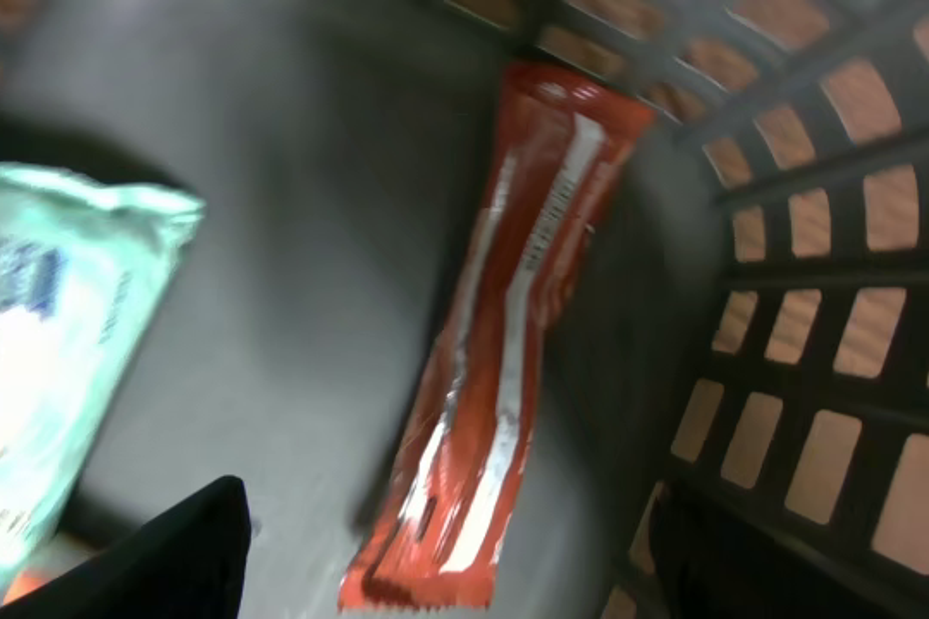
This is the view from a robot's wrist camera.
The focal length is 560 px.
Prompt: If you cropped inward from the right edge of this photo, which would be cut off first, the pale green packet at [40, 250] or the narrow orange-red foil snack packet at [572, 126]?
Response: the narrow orange-red foil snack packet

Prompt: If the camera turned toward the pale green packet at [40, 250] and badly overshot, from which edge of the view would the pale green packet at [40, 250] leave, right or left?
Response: right

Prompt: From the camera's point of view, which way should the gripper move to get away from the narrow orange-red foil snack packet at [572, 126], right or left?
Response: left

